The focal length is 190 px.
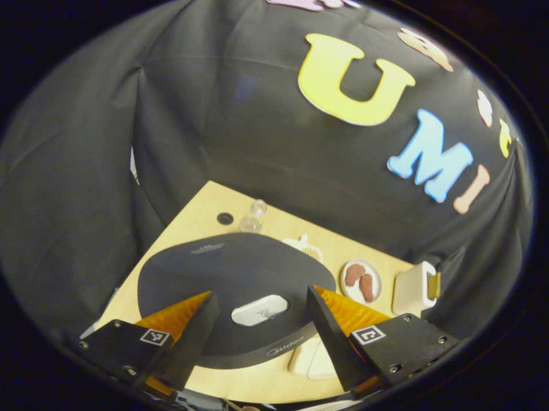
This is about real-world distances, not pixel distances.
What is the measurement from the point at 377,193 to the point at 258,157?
495 millimetres

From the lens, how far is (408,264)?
2.496ft

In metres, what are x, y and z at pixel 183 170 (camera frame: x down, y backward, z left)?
(-0.172, -0.702, 0.385)

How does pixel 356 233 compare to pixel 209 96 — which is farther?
pixel 356 233

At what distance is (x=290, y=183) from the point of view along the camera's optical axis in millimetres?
688

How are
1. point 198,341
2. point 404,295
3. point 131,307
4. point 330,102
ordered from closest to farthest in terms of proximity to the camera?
1. point 198,341
2. point 131,307
3. point 330,102
4. point 404,295

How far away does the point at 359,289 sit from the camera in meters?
0.56

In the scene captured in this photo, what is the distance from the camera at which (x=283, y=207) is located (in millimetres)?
775

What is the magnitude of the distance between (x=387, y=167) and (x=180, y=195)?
908 mm

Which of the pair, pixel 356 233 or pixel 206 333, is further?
pixel 356 233

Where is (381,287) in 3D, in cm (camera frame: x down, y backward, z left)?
(35.8, -56.0, -42.9)

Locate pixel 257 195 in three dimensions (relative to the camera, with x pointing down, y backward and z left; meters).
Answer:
(-0.047, -0.748, 0.072)

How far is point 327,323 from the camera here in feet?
0.29

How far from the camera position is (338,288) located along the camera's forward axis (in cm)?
54.9

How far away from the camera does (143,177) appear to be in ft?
2.40

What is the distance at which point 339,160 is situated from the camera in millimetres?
594

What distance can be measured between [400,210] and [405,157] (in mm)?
289

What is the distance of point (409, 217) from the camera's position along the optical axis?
2.326ft

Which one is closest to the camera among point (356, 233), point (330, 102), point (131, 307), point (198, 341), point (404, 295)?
point (198, 341)

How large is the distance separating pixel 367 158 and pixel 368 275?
1.661ft

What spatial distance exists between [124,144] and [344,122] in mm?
805

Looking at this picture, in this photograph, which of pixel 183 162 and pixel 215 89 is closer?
pixel 215 89

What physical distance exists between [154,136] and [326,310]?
0.80m
